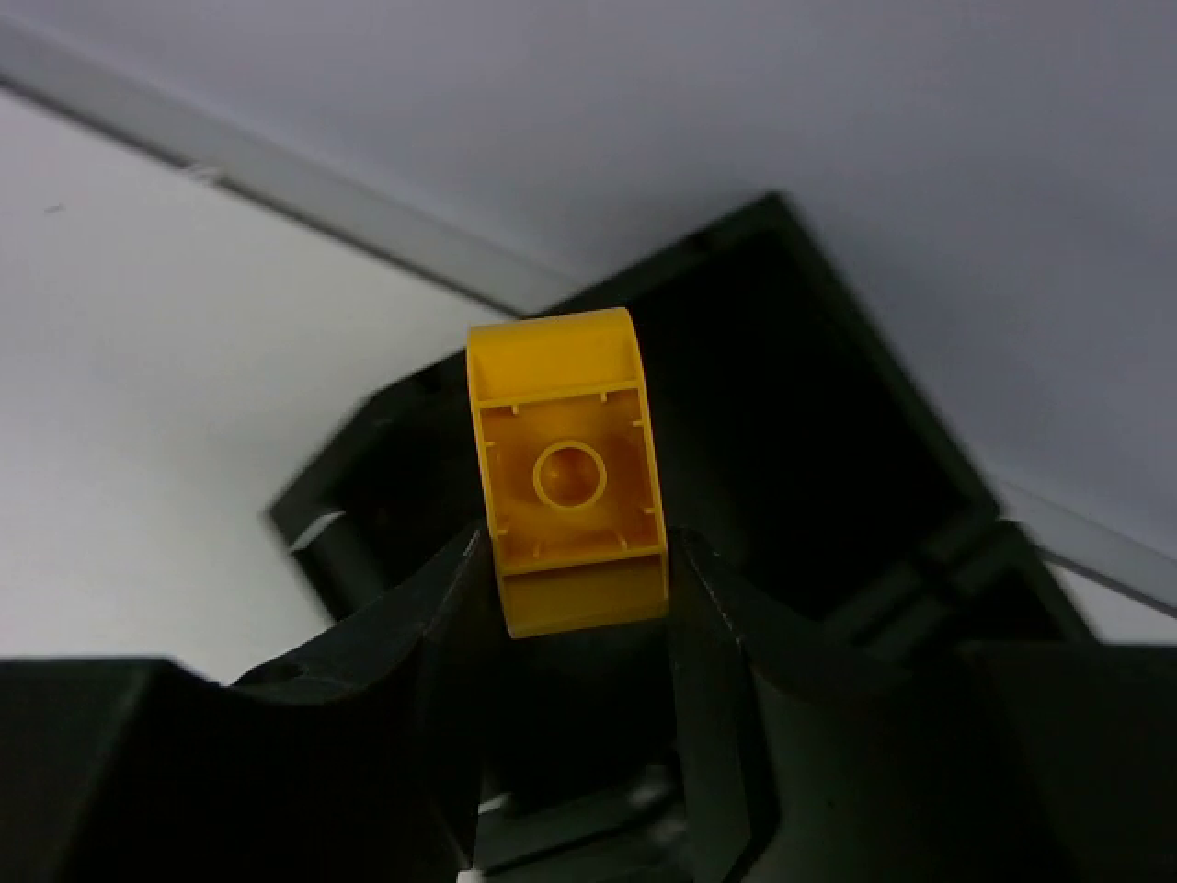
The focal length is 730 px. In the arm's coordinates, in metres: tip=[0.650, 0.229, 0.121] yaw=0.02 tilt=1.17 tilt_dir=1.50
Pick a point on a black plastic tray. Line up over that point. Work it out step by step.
Black plastic tray: at (830, 424)
Going straight down, the gripper lands at: (582, 539)
Error right in the picture ~ 0.094 m
Error up in the picture ~ 0.051 m
Picture right, in the arm's axes = (cos(yaw), sin(yaw)) = (cos(0.02), sin(0.02)) = (1.000, 0.020)
Picture up, in the arm's axes = (-sin(yaw), cos(yaw)) = (-0.020, 1.000)
Move = error right * picture right + error up * picture up = 0.094 * (1.000, 0.020) + 0.051 * (-0.020, 1.000) = (0.093, 0.053) m
New position = tip + move = (0.650, 0.229) + (0.093, 0.053) = (0.743, 0.282) m
Distance to move = sqrt(0.093**2 + 0.053**2) = 0.107 m
Already lined up (within 0.02 m)? 0.107 >= 0.02, so no
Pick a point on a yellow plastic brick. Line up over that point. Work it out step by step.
Yellow plastic brick: at (563, 470)
Going straight down, the gripper lands at: (582, 539)
Error right in the picture ~ -0.008 m
Error up in the picture ~ 0.010 m
Picture right, in the arm's axes = (cos(yaw), sin(yaw)) = (cos(0.02), sin(0.02)) = (1.000, 0.020)
Picture up, in the arm's axes = (-sin(yaw), cos(yaw)) = (-0.020, 1.000)
Move = error right * picture right + error up * picture up = -0.008 * (1.000, 0.020) + 0.010 * (-0.020, 1.000) = (-0.008, 0.010) m
New position = tip + move = (0.650, 0.229) + (-0.008, 0.010) = (0.642, 0.239) m
Distance to move = sqrt((-0.008)**2 + 0.010**2) = 0.013 m
Already lined up (within 0.02 m)? 0.013 < 0.02, so yes
